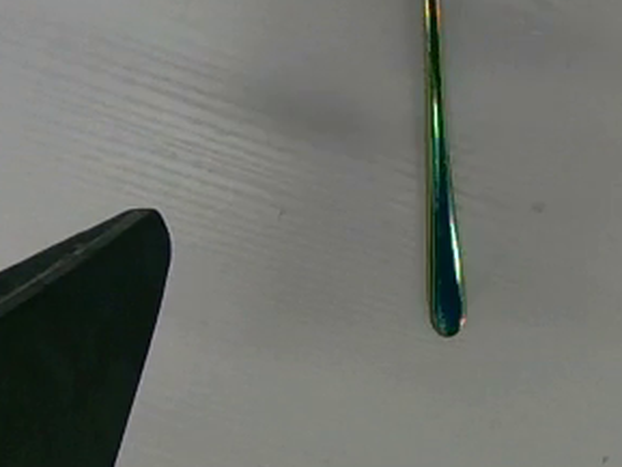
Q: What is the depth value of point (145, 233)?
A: around 14.8 centimeters
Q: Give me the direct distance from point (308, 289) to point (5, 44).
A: around 10.9 centimeters
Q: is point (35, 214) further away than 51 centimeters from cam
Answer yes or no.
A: no
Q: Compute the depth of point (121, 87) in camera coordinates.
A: around 24.0 centimeters
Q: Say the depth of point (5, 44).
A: around 23.8 centimeters
